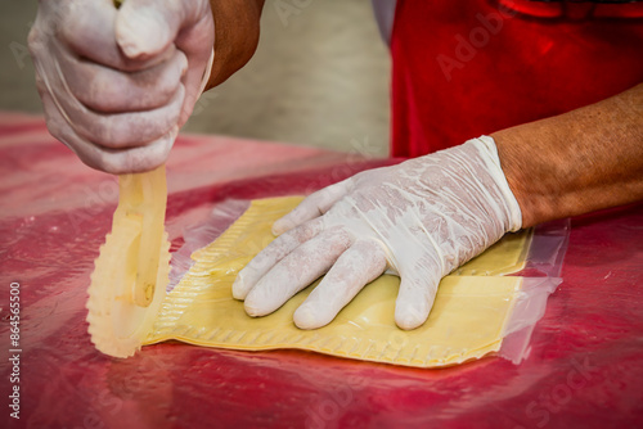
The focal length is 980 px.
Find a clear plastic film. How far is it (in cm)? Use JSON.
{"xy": [367, 320], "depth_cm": 58.1}
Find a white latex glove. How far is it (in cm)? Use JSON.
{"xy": [385, 234], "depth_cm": 62.7}
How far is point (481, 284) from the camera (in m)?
0.605
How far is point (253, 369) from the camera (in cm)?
55.1
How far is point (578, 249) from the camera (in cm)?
67.1
